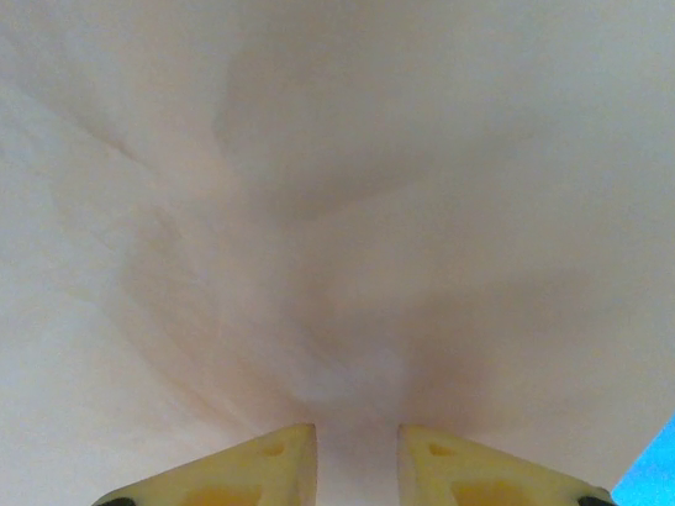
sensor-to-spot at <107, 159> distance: 2.9 inches.
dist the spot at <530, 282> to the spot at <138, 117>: 2.7 inches.
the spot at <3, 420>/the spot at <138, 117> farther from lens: The spot at <3, 420>.
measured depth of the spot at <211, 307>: 3.4 inches.
